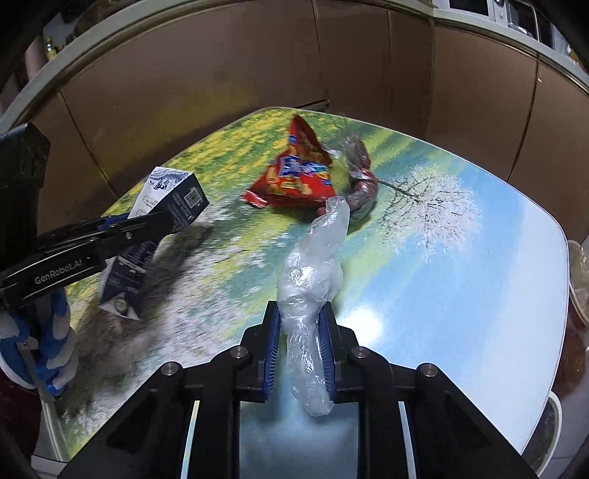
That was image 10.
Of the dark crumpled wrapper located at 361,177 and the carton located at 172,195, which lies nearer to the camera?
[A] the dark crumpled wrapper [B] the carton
[B] the carton
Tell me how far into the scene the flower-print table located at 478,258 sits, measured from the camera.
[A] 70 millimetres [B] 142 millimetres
[B] 142 millimetres
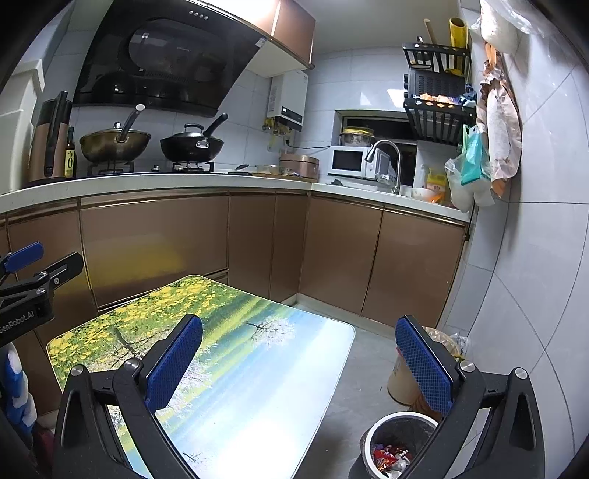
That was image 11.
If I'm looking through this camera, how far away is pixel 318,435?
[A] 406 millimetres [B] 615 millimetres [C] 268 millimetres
[B] 615 millimetres
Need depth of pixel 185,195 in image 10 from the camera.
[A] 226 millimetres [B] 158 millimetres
[B] 158 millimetres
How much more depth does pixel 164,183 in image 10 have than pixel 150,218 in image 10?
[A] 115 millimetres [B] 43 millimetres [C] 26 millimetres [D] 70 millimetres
[C] 26 millimetres
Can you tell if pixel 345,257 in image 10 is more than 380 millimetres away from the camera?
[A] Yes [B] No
[B] No
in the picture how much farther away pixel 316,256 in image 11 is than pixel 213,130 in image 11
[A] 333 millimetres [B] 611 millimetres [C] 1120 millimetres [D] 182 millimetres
[B] 611 millimetres
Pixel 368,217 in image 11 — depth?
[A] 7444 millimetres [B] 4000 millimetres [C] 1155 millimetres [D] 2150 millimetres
[C] 1155 millimetres
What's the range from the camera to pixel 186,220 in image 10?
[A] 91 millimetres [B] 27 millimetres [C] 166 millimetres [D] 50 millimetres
[C] 166 millimetres
